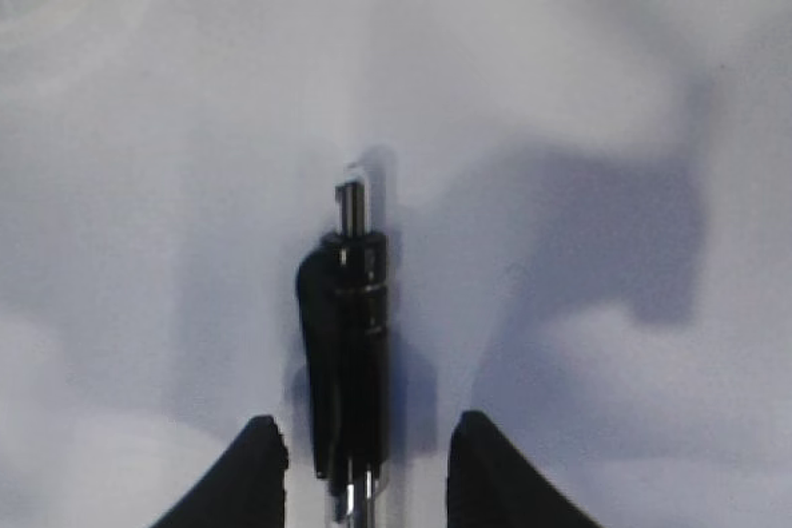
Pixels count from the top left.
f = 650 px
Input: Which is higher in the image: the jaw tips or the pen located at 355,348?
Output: The pen located at 355,348.
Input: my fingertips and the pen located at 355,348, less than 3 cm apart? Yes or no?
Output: Yes.
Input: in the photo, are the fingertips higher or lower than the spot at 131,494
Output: Higher.
